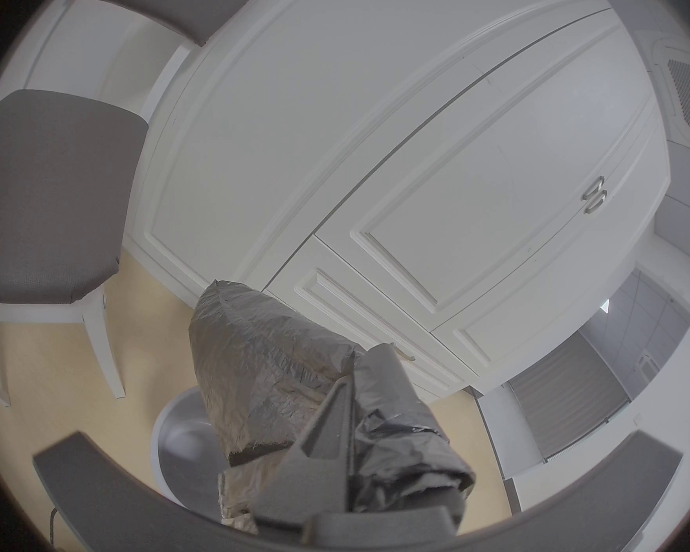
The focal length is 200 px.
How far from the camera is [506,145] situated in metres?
0.27

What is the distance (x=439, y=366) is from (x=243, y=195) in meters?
0.71

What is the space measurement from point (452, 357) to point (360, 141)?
638 millimetres

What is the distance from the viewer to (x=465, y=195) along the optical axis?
13.00 inches

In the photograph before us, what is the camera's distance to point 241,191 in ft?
1.15

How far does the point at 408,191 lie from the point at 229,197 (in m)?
0.34

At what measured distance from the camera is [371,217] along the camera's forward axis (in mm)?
366

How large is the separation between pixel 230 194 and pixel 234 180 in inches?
1.15

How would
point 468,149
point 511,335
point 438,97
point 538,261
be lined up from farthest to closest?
point 511,335, point 538,261, point 468,149, point 438,97

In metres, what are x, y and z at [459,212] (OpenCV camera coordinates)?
(0.219, -0.124, 0.348)

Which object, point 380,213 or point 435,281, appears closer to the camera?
point 380,213

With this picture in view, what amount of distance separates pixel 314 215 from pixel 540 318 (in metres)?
0.75

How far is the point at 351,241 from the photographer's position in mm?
393

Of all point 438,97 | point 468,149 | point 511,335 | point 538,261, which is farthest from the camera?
point 511,335

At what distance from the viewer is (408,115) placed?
0.884 feet

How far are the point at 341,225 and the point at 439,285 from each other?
0.846 feet

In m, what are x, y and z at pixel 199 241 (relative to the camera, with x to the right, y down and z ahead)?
(-0.333, -0.077, 0.409)

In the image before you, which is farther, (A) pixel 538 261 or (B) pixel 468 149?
(A) pixel 538 261

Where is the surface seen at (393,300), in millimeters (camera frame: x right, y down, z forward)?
(111, 56, 460)

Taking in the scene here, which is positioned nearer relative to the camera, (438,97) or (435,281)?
(438,97)

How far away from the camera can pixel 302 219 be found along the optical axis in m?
0.38

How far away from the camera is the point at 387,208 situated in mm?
356

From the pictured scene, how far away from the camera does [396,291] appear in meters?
0.45
